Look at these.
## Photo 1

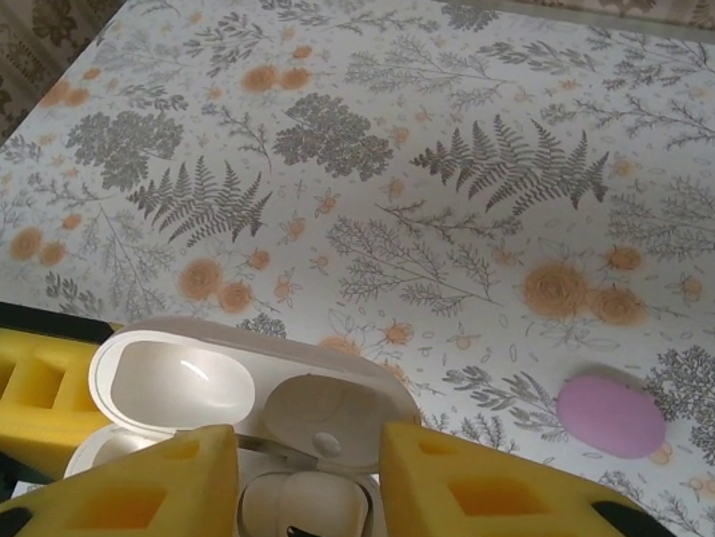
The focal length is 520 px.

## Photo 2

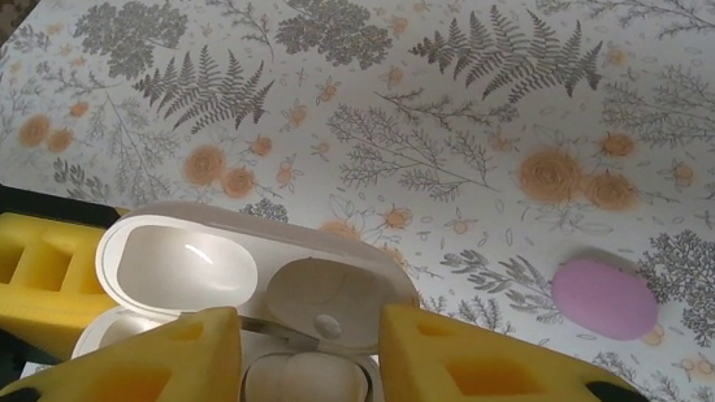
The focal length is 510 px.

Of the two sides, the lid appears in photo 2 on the left.
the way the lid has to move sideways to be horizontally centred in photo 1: right.
